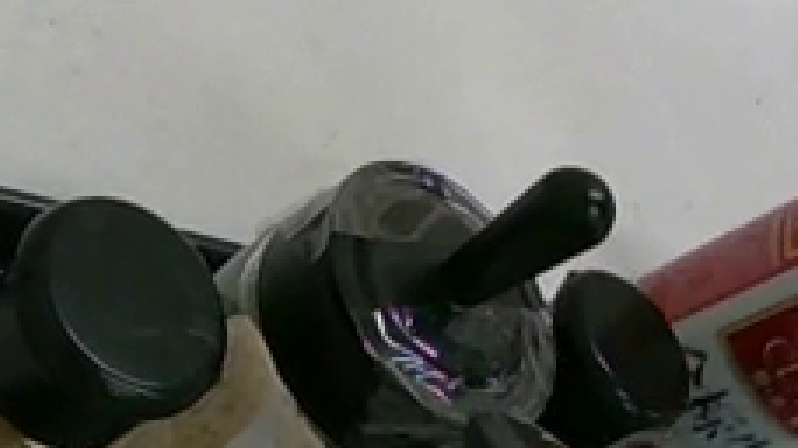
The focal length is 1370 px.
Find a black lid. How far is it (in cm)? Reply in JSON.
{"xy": [99, 334], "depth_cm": 22.2}
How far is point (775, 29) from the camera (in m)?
0.755
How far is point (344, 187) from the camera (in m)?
0.273
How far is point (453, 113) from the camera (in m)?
0.516
